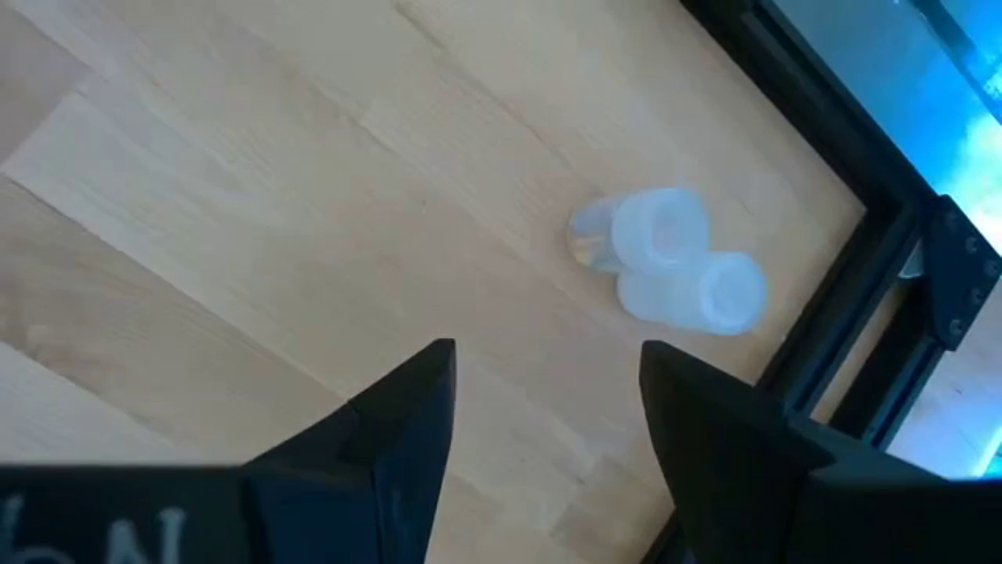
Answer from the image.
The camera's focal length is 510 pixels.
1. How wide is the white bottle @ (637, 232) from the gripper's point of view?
3.2 cm
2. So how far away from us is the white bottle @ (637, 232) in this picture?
18.9 cm
